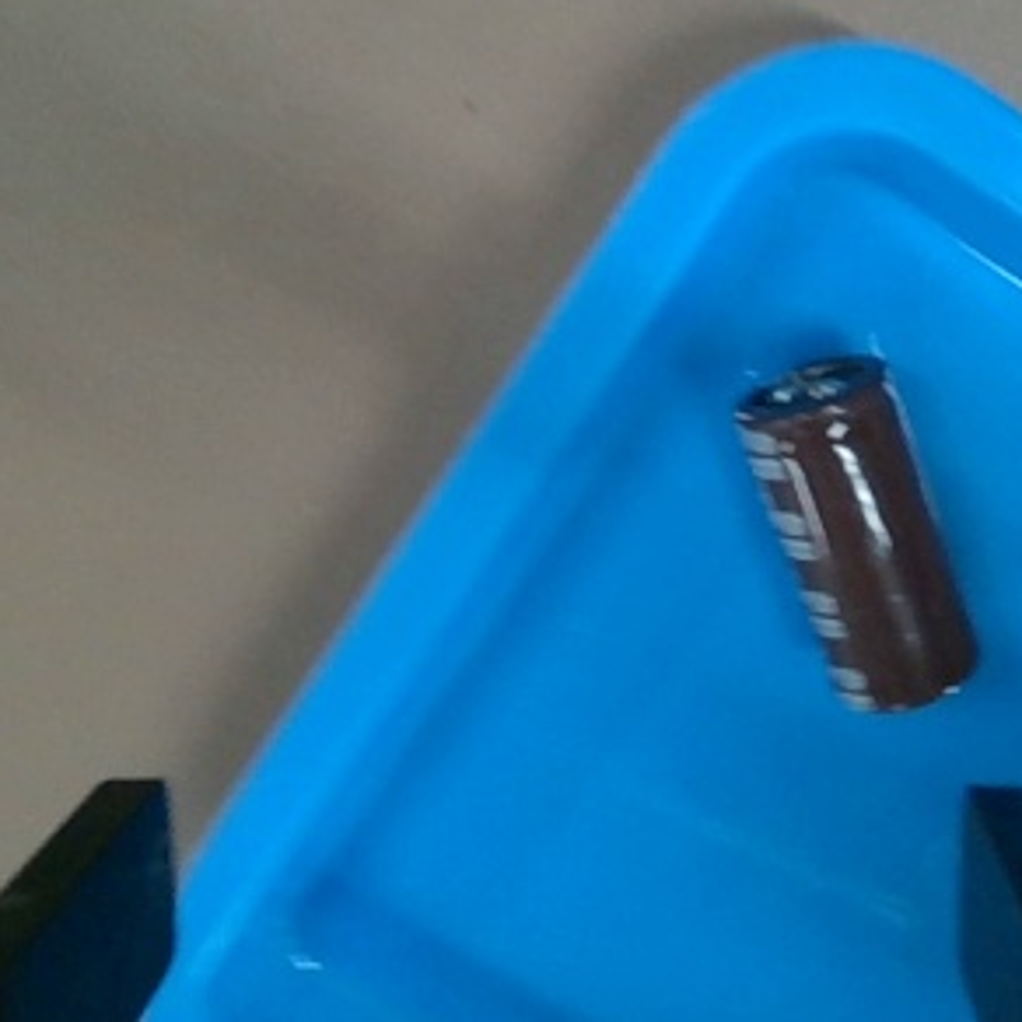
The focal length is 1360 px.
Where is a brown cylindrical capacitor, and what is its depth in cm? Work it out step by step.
Location: (852, 530)
Edges: (803, 370), (916, 709)
Span in the image = √((916 - 803)² + (709 - 370)²) = 357 px
Real span ≈ 6.5 cm
Distance from the camera = focal length × real span / span in the image = 1360 × 6.5 / 357 = 24.8 cm
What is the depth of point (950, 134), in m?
0.221
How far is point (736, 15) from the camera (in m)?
0.250
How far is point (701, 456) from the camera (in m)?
0.268
